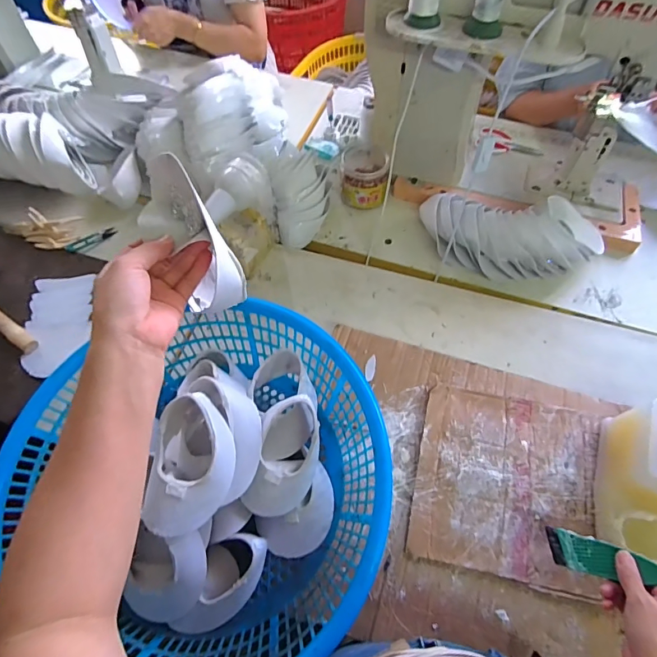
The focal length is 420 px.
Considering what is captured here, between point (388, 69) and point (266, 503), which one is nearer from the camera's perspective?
point (266, 503)

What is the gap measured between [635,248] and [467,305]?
374 millimetres

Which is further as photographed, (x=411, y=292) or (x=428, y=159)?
(x=428, y=159)

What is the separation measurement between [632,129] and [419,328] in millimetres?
529

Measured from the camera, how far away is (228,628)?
0.571 m

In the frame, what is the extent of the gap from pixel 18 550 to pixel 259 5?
1.322 meters

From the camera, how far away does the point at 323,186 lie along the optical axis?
0.885 metres

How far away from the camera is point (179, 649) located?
1.795 feet

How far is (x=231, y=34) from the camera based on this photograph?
3.791ft

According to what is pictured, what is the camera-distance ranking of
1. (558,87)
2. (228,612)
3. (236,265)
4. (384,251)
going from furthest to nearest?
1. (558,87)
2. (384,251)
3. (228,612)
4. (236,265)

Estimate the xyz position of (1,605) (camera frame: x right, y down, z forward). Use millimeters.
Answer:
(-214, 182, 279)

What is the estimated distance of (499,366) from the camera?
0.741 meters

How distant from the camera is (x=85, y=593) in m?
0.289

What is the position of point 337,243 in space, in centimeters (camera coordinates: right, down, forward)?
(2.0, -18.1, 90.4)

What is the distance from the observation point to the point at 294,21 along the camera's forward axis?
5.422ft

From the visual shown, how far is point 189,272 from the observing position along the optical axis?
40.9 centimetres

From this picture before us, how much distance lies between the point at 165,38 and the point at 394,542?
4.209ft

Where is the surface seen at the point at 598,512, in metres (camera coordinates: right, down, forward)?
(0.384, 0.262, 0.582)

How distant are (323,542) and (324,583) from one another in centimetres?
6.9

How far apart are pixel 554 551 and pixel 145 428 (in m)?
0.506

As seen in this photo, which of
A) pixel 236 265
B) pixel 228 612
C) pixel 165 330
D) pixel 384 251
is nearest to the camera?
pixel 165 330

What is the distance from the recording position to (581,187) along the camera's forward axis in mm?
884

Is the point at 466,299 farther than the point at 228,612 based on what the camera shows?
Yes
